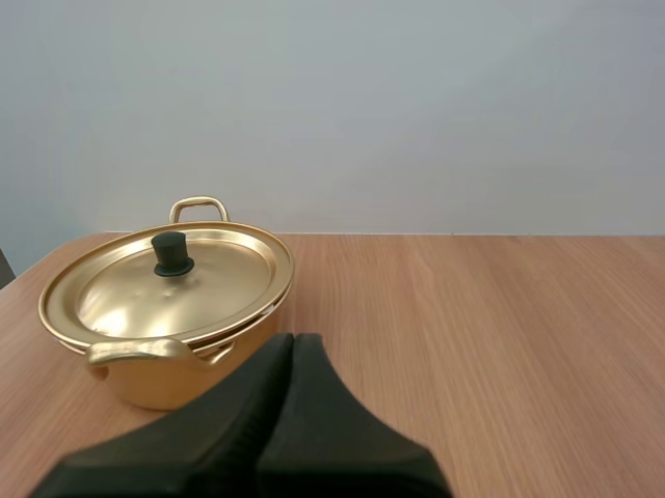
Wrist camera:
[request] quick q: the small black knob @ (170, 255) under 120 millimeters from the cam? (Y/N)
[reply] N
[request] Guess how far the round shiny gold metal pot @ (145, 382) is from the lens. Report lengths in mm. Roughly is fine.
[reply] roughly 242 millimeters
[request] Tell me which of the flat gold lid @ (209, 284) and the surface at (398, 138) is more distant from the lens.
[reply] the surface at (398, 138)
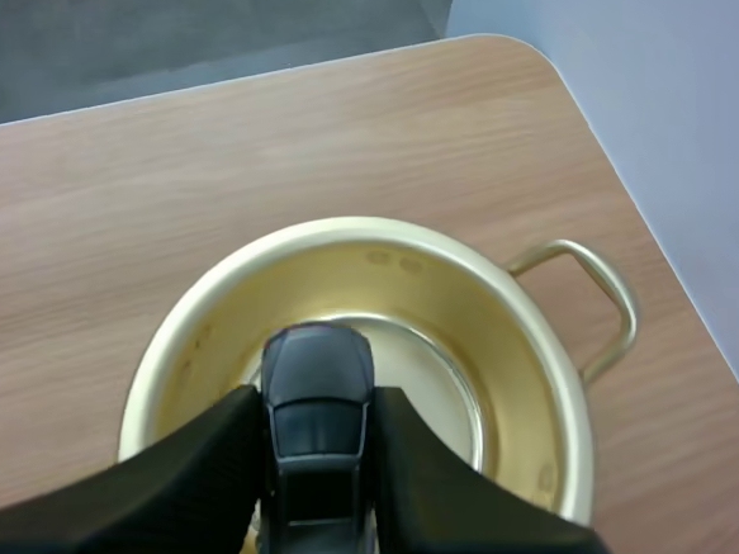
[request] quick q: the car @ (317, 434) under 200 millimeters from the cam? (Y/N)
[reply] Y
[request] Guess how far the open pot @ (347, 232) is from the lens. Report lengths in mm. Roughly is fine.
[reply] roughly 197 millimeters
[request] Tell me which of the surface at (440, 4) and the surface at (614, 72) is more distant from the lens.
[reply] the surface at (440, 4)
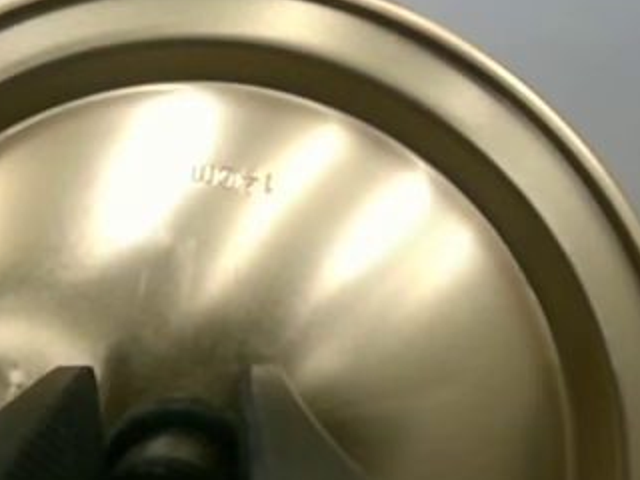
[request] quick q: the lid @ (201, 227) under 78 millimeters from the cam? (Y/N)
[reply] N
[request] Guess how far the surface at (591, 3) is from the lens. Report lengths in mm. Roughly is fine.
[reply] roughly 519 millimeters
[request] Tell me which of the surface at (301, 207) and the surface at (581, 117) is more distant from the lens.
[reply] the surface at (581, 117)
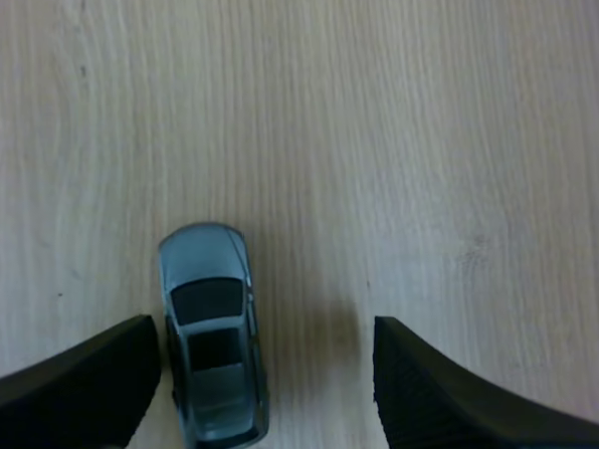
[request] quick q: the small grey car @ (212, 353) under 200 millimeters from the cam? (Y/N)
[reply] Y
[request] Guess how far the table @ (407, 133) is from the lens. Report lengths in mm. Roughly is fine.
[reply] roughly 143 millimeters
